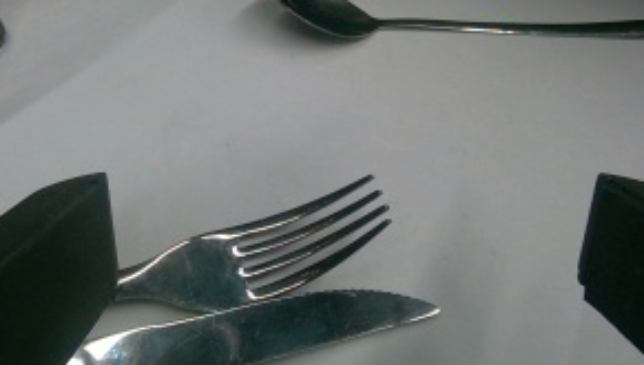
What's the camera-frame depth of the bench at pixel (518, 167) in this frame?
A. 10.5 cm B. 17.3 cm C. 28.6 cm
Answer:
B. 17.3 cm
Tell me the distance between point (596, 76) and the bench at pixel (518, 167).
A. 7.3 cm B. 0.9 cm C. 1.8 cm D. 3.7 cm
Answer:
A. 7.3 cm
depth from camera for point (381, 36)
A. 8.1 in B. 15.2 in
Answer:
A. 8.1 in
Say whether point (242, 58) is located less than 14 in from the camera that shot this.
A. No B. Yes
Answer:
B. Yes
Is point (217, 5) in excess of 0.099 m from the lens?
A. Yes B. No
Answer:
A. Yes
